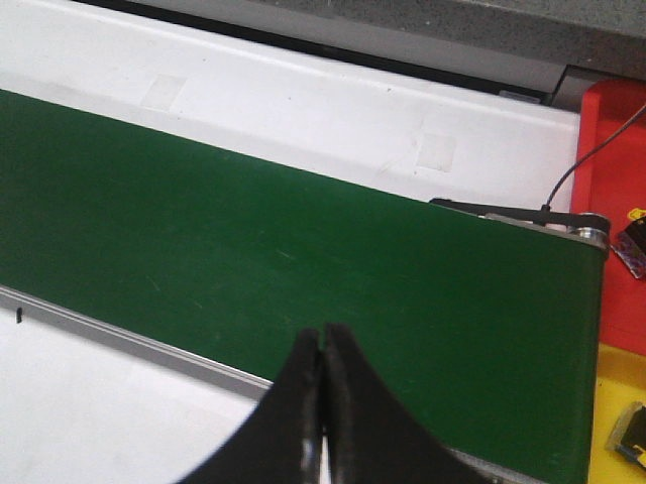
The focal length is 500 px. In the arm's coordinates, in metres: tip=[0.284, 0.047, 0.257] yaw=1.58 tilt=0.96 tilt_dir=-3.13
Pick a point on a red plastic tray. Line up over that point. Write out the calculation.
Red plastic tray: at (611, 180)
Spot straight below the gripper: (337, 479)
Gap right in the picture: about 0.239 m
Gap up in the picture: about 0.235 m
Picture right, in the arm's axes = (cos(yaw), sin(yaw)) = (cos(1.58), sin(1.58)) = (-0.009, 1.000)
Picture up, in the arm's axes = (-sin(yaw), cos(yaw)) = (-1.000, -0.009)
Move = gap right * picture right + gap up * picture up = 0.239 * (-0.009, 1.000) + 0.235 * (-1.000, -0.009) = (-0.237, 0.237) m
New position = tip + move = (0.284, 0.047) + (-0.237, 0.237) = (0.047, 0.284) m
Length of the move = sqrt((-0.237)^2 + 0.237^2) = 0.335 m
Lined up before moving (within 0.02 m)? 0.335 >= 0.02, so no
